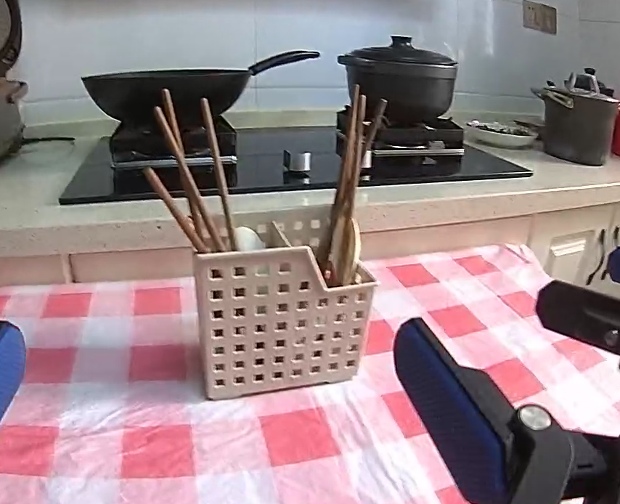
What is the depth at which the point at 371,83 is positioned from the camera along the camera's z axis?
2.594ft

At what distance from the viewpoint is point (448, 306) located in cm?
53.8

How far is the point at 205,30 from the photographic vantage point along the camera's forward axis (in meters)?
0.948

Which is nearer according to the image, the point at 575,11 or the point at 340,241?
the point at 340,241

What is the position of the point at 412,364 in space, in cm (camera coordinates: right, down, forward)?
(2.8, 3.0, 11.6)

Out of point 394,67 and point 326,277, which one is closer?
point 326,277

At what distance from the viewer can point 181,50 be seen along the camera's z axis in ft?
3.120

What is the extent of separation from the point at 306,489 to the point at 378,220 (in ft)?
1.234

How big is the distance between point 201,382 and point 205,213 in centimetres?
15.7

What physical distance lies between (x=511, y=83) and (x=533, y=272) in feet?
3.039

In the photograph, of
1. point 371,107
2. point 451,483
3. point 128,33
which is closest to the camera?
point 451,483

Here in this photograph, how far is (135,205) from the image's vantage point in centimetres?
54.3

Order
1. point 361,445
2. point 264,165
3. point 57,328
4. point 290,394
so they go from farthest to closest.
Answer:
point 264,165 > point 57,328 > point 290,394 > point 361,445

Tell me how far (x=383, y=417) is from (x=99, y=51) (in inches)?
38.18

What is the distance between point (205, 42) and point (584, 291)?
3.356 ft

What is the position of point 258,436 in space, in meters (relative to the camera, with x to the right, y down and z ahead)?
(-0.036, 0.151, 0.344)

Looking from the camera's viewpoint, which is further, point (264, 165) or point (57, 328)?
point (264, 165)

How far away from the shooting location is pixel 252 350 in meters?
0.361

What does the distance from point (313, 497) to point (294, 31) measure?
1020 mm

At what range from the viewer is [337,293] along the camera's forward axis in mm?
359

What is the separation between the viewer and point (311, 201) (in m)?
0.587

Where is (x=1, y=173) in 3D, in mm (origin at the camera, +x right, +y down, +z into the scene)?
(-538, -129, 647)

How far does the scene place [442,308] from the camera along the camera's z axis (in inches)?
21.01
